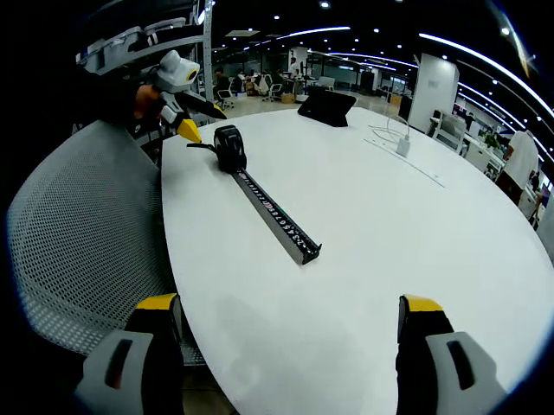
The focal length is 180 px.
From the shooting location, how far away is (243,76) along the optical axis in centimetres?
436.3

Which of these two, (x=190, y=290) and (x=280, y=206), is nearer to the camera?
(x=190, y=290)

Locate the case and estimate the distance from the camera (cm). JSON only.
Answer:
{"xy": [229, 141], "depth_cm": 31.3}

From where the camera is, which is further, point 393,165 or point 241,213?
point 393,165

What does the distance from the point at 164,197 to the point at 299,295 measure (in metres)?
0.29

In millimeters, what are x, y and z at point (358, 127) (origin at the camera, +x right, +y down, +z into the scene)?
(297, -340, 638)

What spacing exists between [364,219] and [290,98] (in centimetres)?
479.7

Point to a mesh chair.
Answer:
(79, 251)

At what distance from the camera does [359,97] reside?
4.38m

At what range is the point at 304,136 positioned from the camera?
0.51 metres

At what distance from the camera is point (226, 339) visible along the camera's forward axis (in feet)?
0.46

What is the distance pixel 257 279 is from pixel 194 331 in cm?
9.3

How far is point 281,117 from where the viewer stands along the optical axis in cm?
67.4

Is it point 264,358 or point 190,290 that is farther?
point 190,290

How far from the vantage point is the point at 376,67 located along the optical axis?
4.12m

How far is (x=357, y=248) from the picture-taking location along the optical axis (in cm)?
22.6

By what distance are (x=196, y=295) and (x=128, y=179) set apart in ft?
0.79

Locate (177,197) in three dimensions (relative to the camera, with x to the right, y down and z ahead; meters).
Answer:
(-0.196, -0.027, 0.294)

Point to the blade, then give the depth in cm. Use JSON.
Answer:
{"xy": [270, 208], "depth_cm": 25.6}

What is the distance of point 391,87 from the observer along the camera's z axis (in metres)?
4.11
